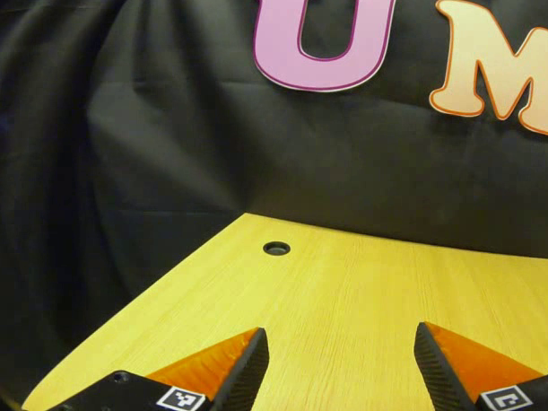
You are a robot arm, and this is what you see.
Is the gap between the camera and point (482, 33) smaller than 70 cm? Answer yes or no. Yes
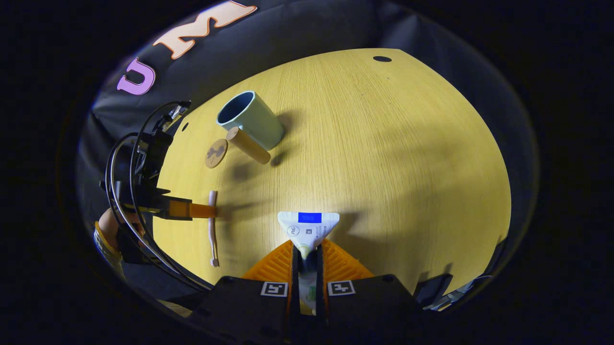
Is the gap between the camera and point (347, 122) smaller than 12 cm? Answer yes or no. No
